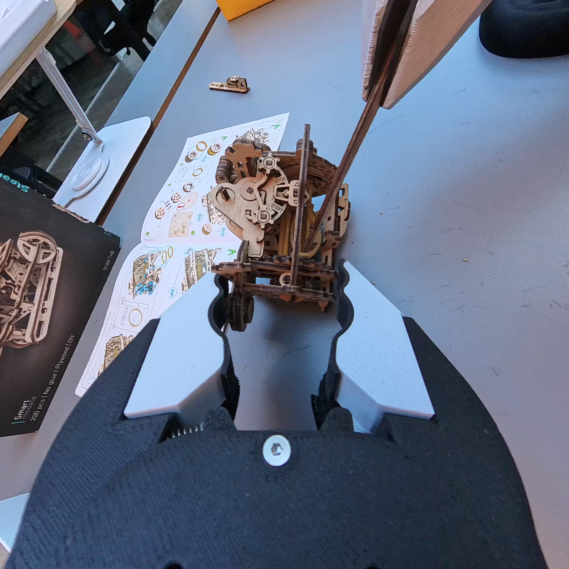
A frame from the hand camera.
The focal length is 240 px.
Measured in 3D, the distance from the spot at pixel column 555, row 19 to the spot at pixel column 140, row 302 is 35.3 centimeters.
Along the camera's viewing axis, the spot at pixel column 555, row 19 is 14.6 centimeters out.
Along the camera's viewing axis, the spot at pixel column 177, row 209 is 24.4 centimeters out.
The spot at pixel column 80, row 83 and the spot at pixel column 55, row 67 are 547.4 centimeters apart.
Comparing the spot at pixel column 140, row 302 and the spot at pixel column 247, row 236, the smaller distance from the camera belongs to the spot at pixel column 247, row 236.
